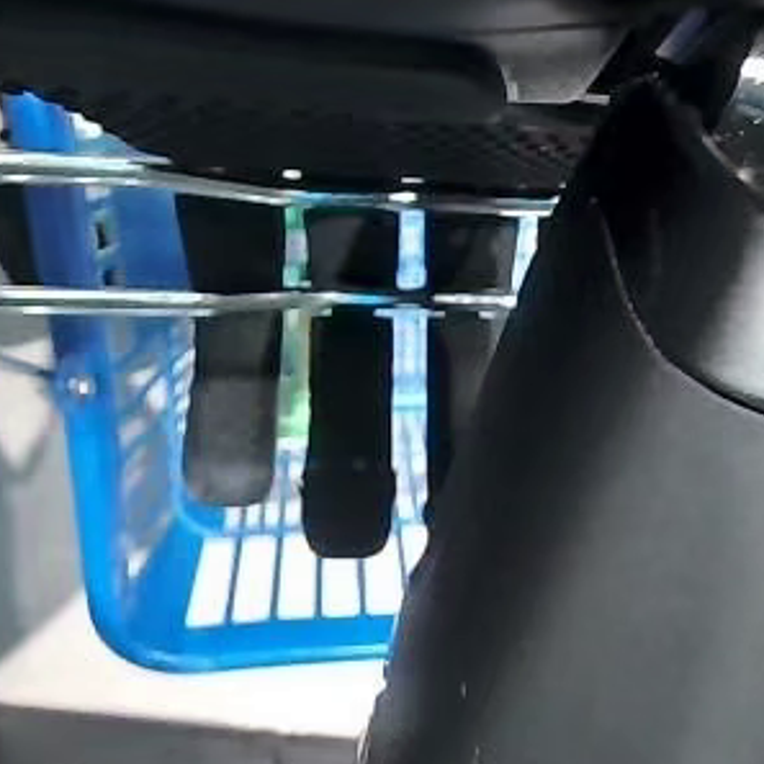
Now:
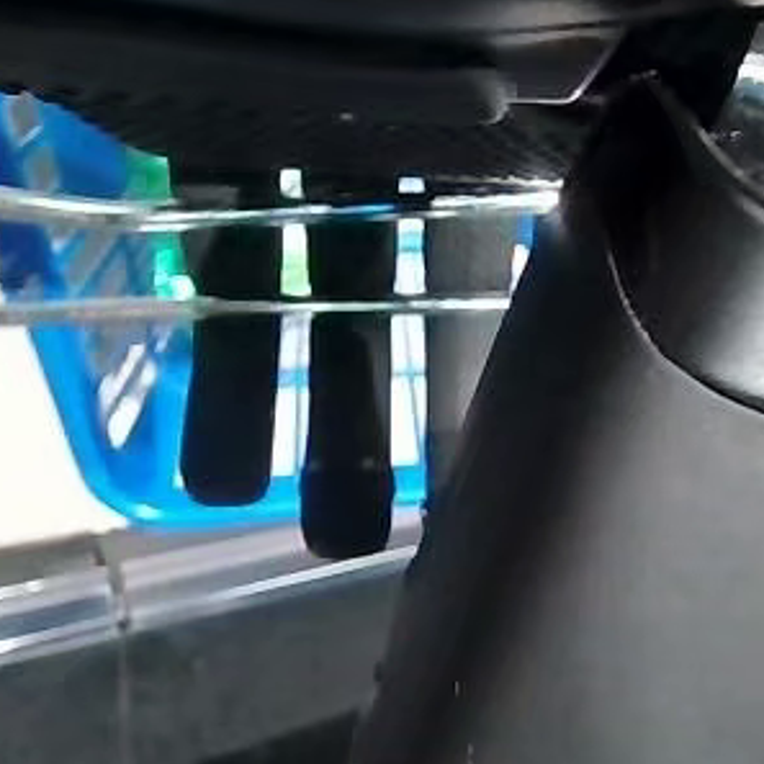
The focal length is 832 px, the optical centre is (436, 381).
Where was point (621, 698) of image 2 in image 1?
moved
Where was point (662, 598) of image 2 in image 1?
moved
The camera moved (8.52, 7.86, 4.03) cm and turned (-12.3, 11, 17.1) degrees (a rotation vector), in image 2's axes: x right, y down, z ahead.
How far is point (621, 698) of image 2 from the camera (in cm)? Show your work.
In image 1: it moved, so can't triangulate
Depth ≈ 6.9 cm
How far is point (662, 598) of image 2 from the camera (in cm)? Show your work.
In image 1: it moved, so can't triangulate
Depth ≈ 6.6 cm
